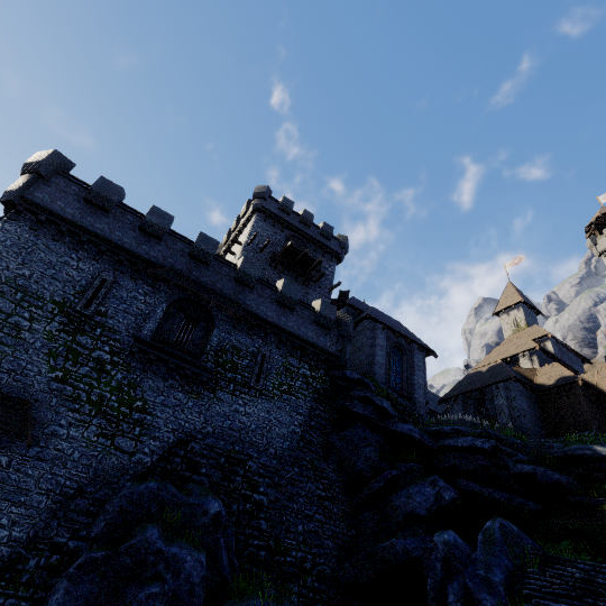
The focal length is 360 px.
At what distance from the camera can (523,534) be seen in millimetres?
15233

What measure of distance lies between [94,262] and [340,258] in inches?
983

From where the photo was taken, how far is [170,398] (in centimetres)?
1691

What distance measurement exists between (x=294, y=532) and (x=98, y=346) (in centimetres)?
1251

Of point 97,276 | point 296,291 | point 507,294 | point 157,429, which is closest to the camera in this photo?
point 157,429

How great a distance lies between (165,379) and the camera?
17.1 metres

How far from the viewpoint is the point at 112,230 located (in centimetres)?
1889

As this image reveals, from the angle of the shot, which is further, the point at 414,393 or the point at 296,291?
the point at 414,393

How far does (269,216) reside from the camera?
35.3 m

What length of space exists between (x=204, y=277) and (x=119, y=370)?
6.97 meters

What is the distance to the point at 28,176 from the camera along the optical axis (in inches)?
694

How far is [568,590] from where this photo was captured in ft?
36.8

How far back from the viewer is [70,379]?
1500cm

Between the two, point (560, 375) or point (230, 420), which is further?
point (560, 375)

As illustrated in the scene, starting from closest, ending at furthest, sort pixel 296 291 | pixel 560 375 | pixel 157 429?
pixel 157 429, pixel 296 291, pixel 560 375

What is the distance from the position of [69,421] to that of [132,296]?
257 inches

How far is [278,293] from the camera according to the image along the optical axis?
22.9 metres

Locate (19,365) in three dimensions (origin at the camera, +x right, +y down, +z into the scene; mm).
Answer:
(-11593, 2539, 14257)

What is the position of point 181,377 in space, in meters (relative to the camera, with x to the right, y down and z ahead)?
(-6.06, 3.69, 17.58)

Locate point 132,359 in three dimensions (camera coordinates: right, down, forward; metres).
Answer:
(-8.11, 2.69, 16.81)

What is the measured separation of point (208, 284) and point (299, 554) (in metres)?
14.2

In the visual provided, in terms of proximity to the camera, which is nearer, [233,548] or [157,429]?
[233,548]

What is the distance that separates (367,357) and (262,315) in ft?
28.0
